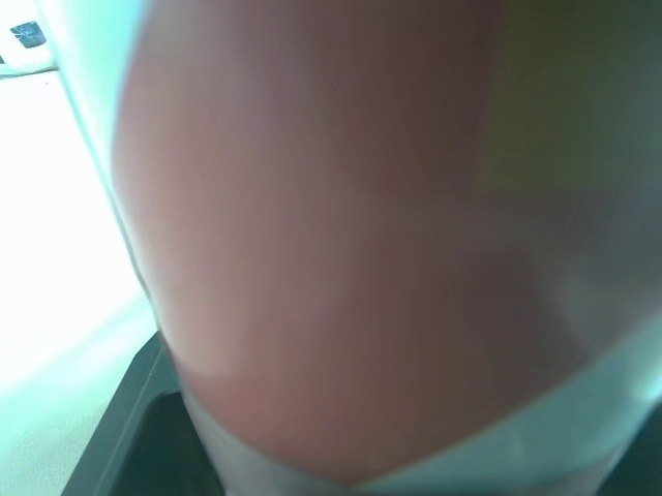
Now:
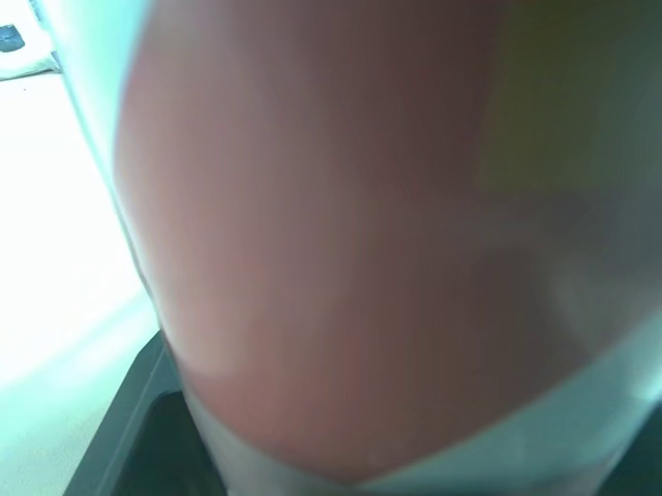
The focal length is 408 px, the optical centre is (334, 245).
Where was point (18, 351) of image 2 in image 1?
[51, 336]
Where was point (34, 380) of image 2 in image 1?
[68, 364]
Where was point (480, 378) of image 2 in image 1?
[501, 366]
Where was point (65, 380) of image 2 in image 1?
[97, 364]
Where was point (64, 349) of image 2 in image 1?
[95, 335]
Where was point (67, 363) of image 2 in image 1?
[98, 348]
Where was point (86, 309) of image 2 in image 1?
[114, 297]
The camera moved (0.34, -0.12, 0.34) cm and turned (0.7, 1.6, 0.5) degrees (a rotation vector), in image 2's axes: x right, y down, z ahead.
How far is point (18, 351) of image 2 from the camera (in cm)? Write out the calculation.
Same point in image 1: (51, 336)
Lens distortion: too large to triangulate
Estimated depth ≈ 14.0 cm
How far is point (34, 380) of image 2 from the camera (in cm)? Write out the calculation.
Same point in image 1: (68, 364)
Lens distortion: too large to triangulate
Estimated depth ≈ 12.9 cm
